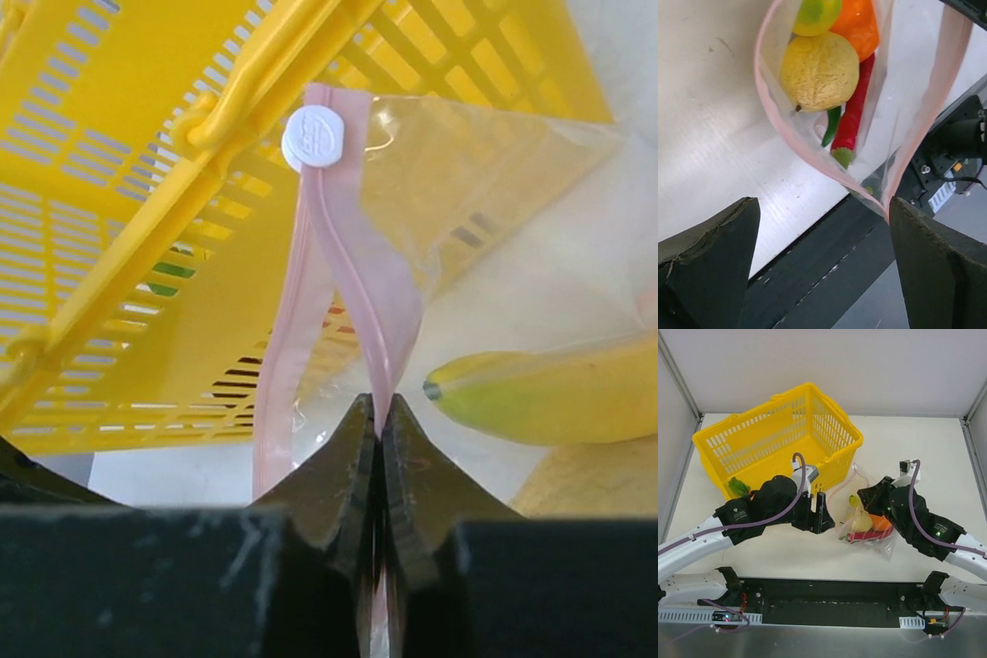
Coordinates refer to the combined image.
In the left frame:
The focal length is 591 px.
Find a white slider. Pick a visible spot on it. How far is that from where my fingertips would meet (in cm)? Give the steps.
Where the fingertips would meet: pixel (370, 398), depth ≈ 14.9 cm
White slider: pixel (313, 137), depth ≈ 14.9 cm
Ahead = object depth - fingertip depth = 14.9 - 14.9 = 0.0 cm
Right of the fingertips ≈ -1.4 cm
Down from the fingertips ≈ -6.6 cm
Total distance = √(ahead² + right² + down²) = √(0.0² + (-1.4)² + (-6.6)²) = 6.7 cm
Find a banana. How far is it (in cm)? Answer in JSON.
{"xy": [625, 377], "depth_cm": 24.9}
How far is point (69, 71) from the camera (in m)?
0.484
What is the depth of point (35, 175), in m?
0.525
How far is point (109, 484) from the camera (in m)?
0.674
